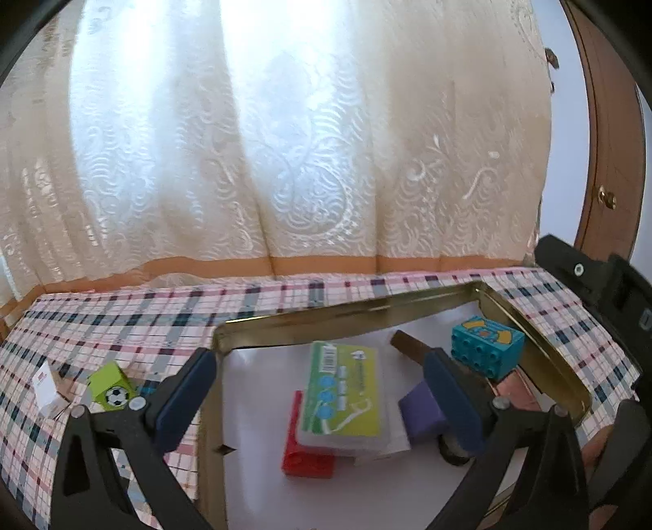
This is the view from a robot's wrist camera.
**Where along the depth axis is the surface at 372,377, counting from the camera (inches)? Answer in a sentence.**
The camera is 5.9 in from the surface at 372,377.

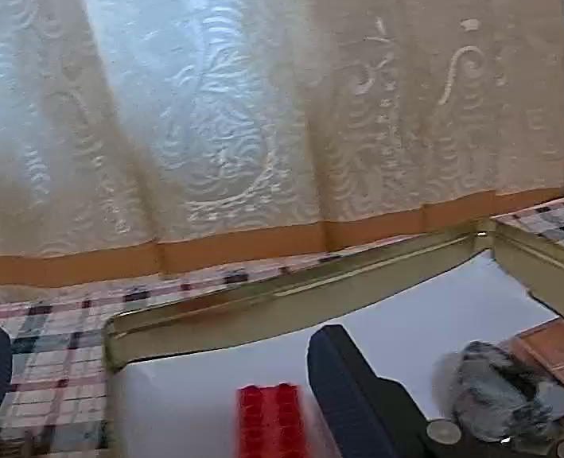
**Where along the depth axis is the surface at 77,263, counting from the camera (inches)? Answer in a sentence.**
The camera is 15.7 in from the surface at 77,263.

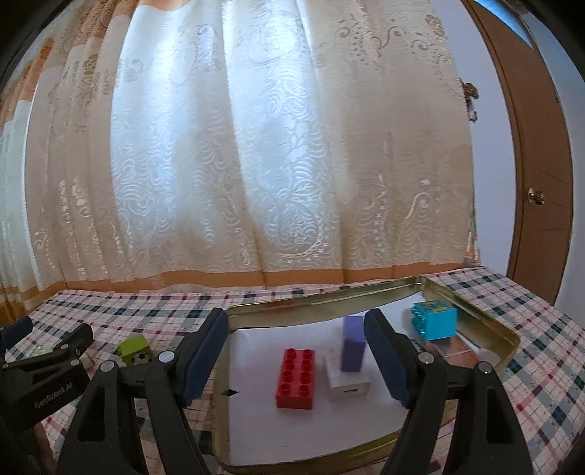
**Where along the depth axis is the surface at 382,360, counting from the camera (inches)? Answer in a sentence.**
The camera is 3.2 in from the surface at 382,360.

